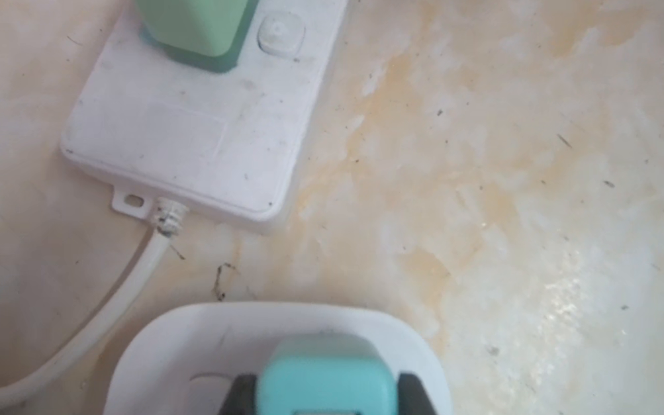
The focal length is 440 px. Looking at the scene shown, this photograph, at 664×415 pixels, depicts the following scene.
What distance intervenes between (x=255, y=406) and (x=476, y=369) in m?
0.098

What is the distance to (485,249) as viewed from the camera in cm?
16.9

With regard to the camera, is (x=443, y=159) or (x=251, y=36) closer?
(x=251, y=36)

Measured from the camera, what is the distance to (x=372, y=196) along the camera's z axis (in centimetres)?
17.3

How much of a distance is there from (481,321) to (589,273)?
1.72 inches

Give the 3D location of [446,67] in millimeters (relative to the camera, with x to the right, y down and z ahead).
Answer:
(48, -56, 184)

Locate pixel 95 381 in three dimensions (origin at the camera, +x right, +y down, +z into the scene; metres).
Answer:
(-0.081, 0.054, 0.159)

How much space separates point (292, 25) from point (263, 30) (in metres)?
0.010

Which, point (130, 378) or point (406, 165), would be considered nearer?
point (130, 378)

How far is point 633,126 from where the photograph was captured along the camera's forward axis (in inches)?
7.08

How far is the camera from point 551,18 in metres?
0.189

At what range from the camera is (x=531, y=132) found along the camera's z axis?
17.9 centimetres

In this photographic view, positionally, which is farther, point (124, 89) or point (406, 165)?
point (406, 165)

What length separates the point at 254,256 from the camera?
0.168 metres

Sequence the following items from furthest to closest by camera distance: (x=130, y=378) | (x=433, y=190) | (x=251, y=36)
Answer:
(x=433, y=190) → (x=251, y=36) → (x=130, y=378)

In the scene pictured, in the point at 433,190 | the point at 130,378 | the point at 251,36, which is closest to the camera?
the point at 130,378

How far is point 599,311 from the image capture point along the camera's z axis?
0.544 feet

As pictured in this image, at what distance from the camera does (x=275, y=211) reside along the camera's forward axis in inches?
5.64

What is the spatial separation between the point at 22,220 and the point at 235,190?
9.1cm

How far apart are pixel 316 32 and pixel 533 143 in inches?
3.75

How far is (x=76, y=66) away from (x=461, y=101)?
16.2 centimetres

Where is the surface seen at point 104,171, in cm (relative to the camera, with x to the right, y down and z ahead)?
(-7.5, -1.2, 14.6)

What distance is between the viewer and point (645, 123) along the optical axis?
0.591 ft
